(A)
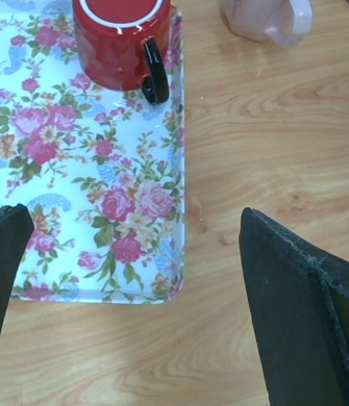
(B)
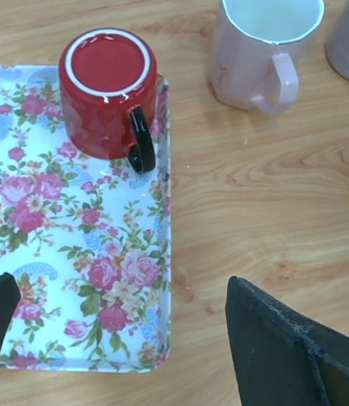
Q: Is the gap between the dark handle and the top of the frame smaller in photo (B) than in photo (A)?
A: no
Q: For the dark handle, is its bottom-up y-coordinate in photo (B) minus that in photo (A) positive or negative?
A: negative
